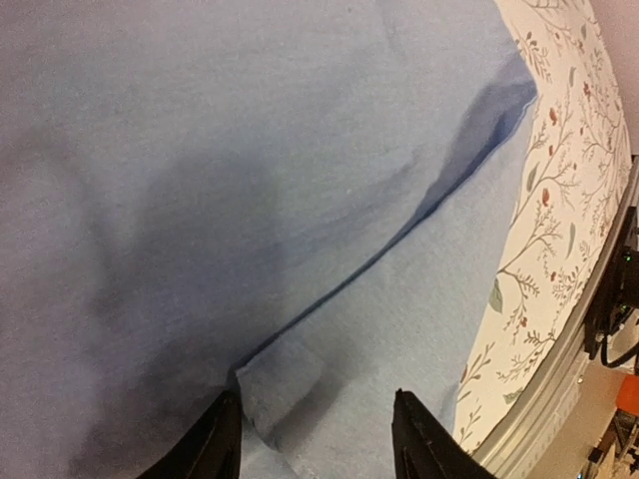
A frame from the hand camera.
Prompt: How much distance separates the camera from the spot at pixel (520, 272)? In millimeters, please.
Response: It's about 169 millimeters away.

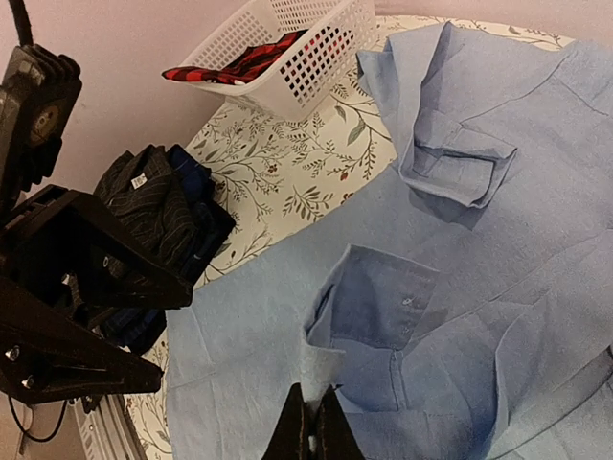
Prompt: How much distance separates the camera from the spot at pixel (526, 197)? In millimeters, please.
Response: It's about 218 millimeters away.

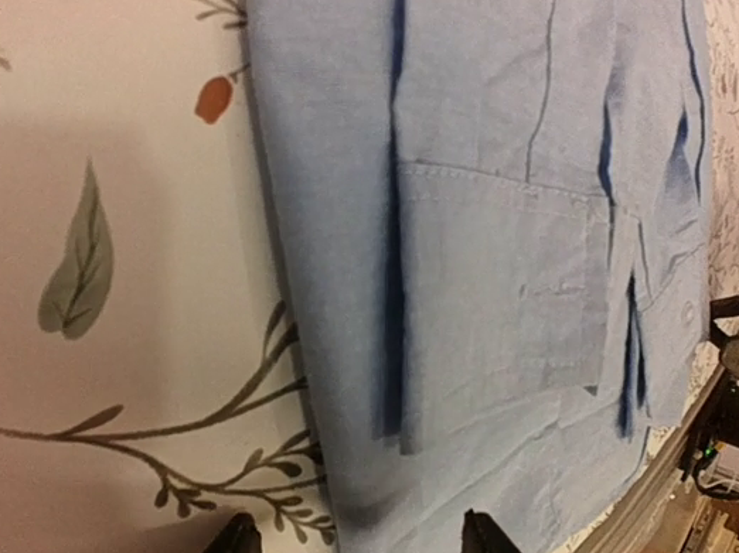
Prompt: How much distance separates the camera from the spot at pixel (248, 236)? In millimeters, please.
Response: It's about 81 millimeters away.

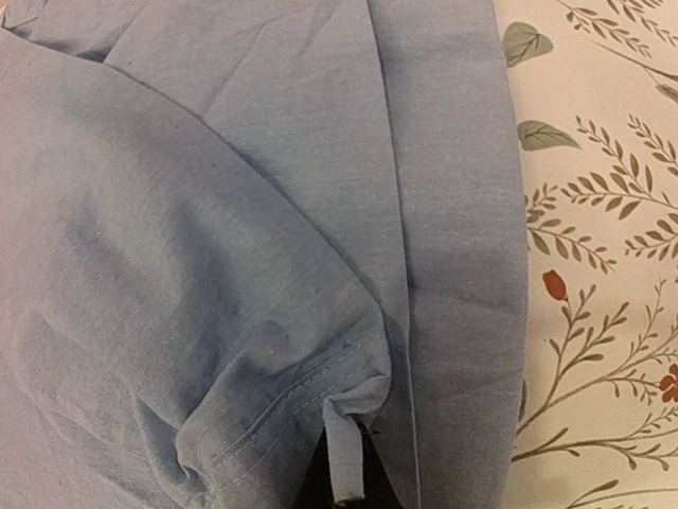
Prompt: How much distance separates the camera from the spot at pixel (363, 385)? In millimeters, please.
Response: It's about 92 millimeters away.

